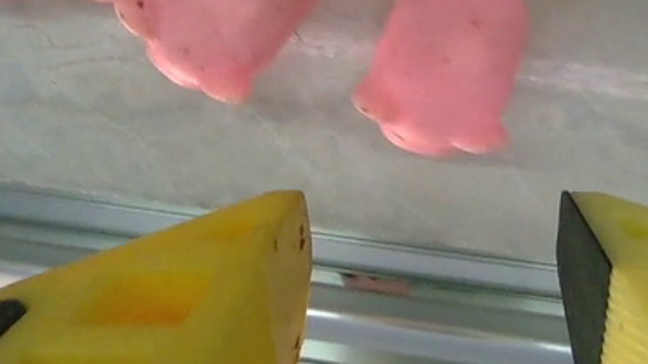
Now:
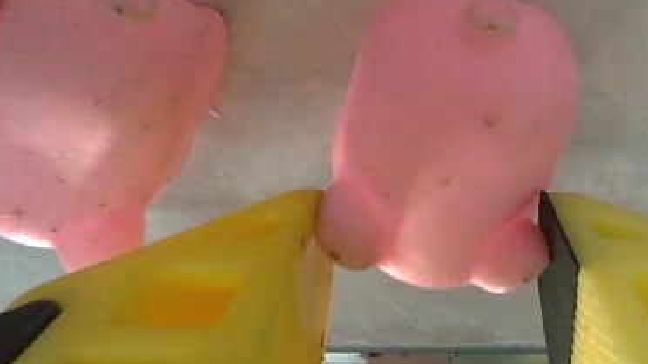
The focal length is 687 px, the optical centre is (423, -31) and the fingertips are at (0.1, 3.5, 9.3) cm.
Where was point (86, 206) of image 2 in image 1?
[226, 56]
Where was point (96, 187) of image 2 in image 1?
[236, 43]
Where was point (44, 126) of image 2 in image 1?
out of view
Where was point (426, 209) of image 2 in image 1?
[431, 80]
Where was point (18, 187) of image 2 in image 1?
[190, 33]
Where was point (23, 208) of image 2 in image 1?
[189, 48]
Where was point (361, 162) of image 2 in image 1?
[398, 49]
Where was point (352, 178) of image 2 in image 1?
[386, 63]
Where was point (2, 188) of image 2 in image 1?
[180, 33]
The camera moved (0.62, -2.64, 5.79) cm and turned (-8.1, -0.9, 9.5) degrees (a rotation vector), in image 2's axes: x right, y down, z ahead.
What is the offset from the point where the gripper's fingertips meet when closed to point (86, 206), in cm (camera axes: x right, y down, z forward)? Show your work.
Match in image 1: (226, 56)
Lens distortion: small
Without the rotation = (226, 56) rotated by (8.1, 0.9, -9.5) degrees = (248, -11)
Shift in y = -11 - 206 = -217 px
Pixels from centre = -11 - (-31) = 20 px
Depth = (focal length · move down - pixels from centre · move ahead) / shift = (687 · (-2.64) - 20 · 5.79) / (-217) = (-1813.68 - 115.8) / (-217) = -1929.48 / (-217) = 8.9 cm
Right of the camera = (x - centre x) · depth / focal length = (86 - 423) · 8.9 / 687 = -4.4 cm
Down from the camera = (y - centre y) · depth / focal length = (206 - (-31)) · 8.9 / 687 = 3.1 cm
Offset = (right, down, depth) - fingertips = (-4.4, 3.1, 8.9) - (0.1, 3.5, 9.3) = (-4.5, -0.4, -0.4) cm
Between the fingers? maybe
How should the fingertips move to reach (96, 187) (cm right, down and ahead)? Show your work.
Match in image 1: (236, 43)
Lens distortion: small
Without the rotation = (236, 43) rotated by (8.1, 0.9, -9.5) degrees = (256, -26)
Shift in y = -26 - 187 = -213 px
Pixels from centre = -26 - (-31) = 5 px
Depth = (focal length · move down - pixels from centre · move ahead) / shift = (687 · (-2.64) - 5 · 5.79) / (-213) = (-1813.68 - 28.95) / (-213) = -1842.63 / (-213) = 8.7 cm
Right of the camera = (x - centre x) · depth / focal length = (96 - 423) · 8.7 / 687 = -4.1 cm
Down from the camera = (y - centre y) · depth / focal length = (187 - (-31)) · 8.7 / 687 = 2.8 cm
Offset = (right, down, depth) - fingertips = (-4.1, 2.8, 8.7) - (0.1, 3.5, 9.3) = (-4.2, -0.7, -0.6) cm
Between the fingers? maybe
